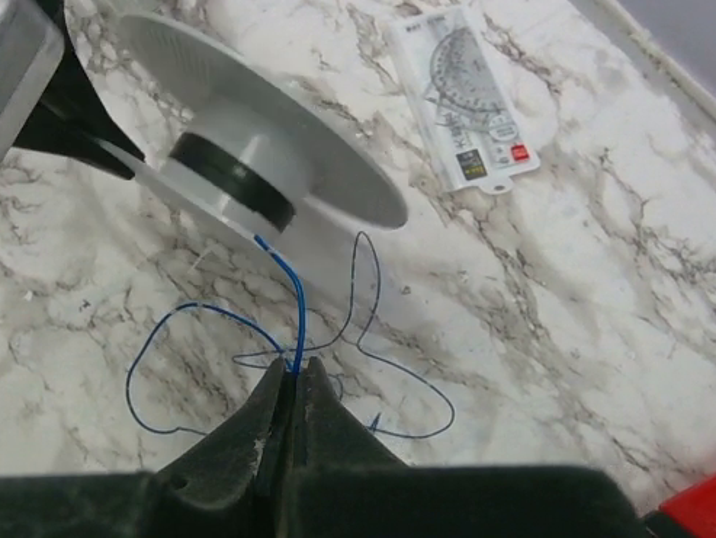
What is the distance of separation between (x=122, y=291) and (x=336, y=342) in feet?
0.553

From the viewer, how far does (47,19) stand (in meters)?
0.128

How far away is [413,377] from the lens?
1.351 feet

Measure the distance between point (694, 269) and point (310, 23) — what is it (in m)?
0.380

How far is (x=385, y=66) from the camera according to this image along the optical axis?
0.504 meters

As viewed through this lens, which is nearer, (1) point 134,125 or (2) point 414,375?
(2) point 414,375

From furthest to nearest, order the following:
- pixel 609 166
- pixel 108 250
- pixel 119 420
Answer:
pixel 609 166 → pixel 108 250 → pixel 119 420

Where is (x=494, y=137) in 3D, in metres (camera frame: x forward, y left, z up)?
(0.474, -0.110, 0.106)

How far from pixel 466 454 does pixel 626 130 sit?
300mm

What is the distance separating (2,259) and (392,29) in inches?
15.04

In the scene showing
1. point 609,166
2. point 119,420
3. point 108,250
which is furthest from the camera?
point 609,166

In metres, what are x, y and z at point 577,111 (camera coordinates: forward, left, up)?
(0.494, -0.184, 0.132)

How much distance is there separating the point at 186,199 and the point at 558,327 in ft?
0.929

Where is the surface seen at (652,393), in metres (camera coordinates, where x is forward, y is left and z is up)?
(0.413, -0.211, -0.089)

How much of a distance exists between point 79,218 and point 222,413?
19.8 cm

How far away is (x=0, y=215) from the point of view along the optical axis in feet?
1.461

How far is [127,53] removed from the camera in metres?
0.502

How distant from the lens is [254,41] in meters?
0.510

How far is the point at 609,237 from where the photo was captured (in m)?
0.454

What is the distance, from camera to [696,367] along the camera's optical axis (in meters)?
0.421

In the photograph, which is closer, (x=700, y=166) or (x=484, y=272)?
(x=484, y=272)

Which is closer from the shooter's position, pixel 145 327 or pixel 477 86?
pixel 145 327

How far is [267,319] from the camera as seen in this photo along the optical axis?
42.3 cm
